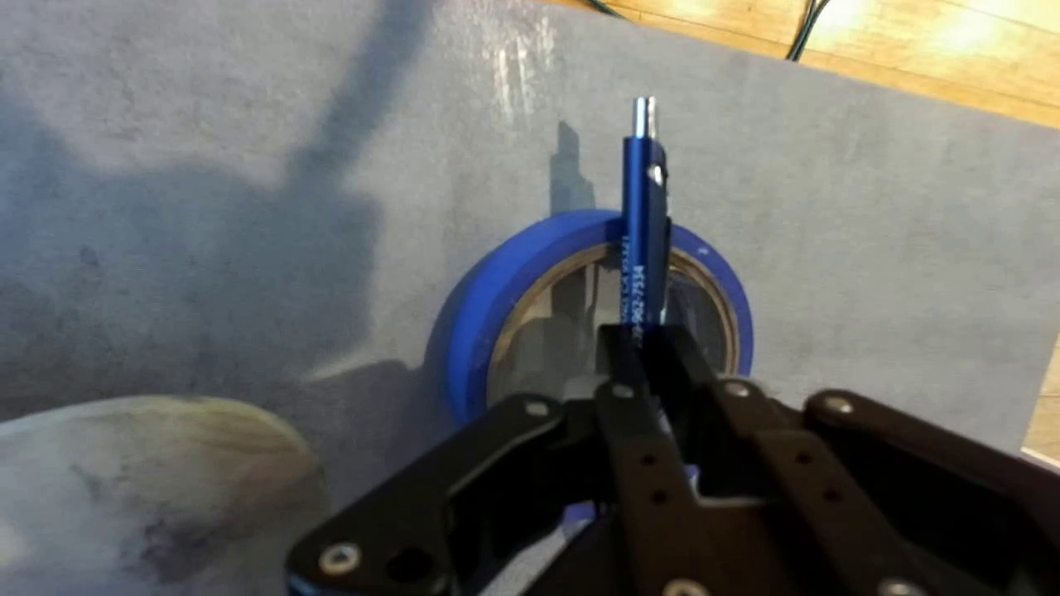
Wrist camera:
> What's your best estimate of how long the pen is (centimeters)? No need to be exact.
around 6 cm
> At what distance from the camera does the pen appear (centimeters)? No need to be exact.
Looks like 16 cm.
